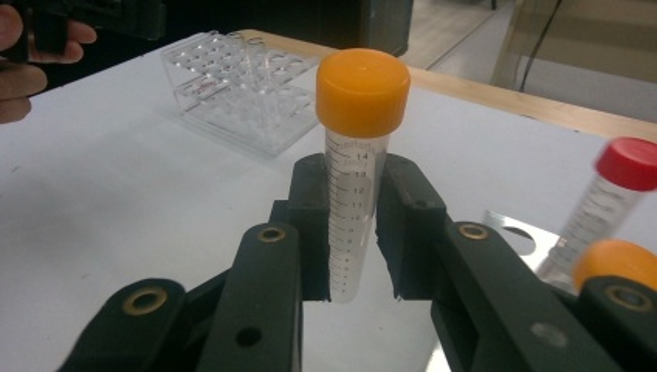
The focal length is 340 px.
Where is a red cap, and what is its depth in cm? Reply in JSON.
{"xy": [626, 166], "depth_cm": 11.8}
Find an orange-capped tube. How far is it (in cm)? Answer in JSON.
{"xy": [363, 78], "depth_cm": 6.7}
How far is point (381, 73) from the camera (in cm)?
6.8
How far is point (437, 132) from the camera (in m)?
0.365
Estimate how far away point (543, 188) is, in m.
0.297
